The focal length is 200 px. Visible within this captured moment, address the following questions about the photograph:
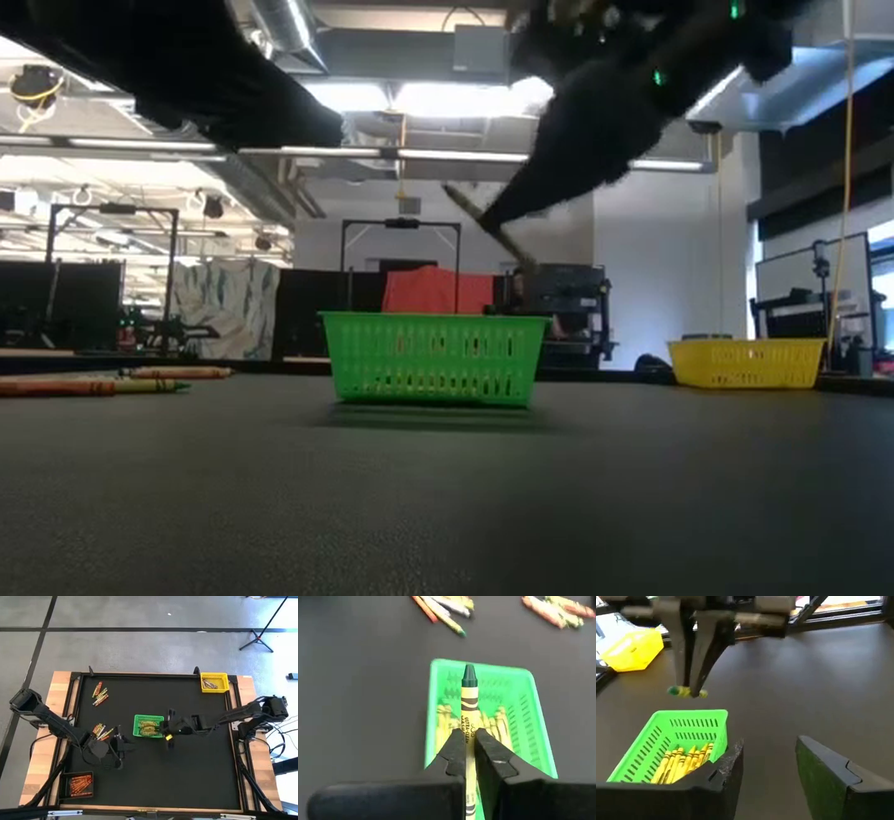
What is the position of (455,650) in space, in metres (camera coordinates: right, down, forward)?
(0.013, -0.086, 0.304)

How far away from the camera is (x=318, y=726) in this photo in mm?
218

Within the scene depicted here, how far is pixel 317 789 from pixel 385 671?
15.2 cm

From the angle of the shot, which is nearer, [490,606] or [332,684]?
[332,684]

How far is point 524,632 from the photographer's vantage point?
0.35 m

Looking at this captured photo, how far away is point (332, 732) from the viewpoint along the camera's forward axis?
0.22 meters

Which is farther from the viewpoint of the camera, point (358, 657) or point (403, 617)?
point (403, 617)

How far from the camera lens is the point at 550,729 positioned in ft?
0.87

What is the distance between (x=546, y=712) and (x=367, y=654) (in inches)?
10.10

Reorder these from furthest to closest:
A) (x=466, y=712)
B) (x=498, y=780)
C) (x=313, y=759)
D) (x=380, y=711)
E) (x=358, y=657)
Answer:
(x=358, y=657) → (x=380, y=711) → (x=313, y=759) → (x=466, y=712) → (x=498, y=780)

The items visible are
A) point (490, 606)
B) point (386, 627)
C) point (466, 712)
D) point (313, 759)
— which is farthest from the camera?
point (490, 606)

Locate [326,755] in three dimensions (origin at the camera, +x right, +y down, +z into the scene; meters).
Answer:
(-0.122, 0.048, 0.206)

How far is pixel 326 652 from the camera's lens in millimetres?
265

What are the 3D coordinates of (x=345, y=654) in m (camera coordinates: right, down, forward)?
(-0.134, -0.071, 0.268)

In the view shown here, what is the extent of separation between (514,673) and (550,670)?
0.13 meters

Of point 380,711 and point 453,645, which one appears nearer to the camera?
point 380,711

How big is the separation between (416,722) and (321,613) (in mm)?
223

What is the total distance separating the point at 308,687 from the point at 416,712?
129 mm

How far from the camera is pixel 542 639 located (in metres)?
0.35

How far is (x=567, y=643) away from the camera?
14.05 inches

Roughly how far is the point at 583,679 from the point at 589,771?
0.15 metres

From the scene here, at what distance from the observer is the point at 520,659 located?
31.8cm

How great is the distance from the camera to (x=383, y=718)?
9.22 inches
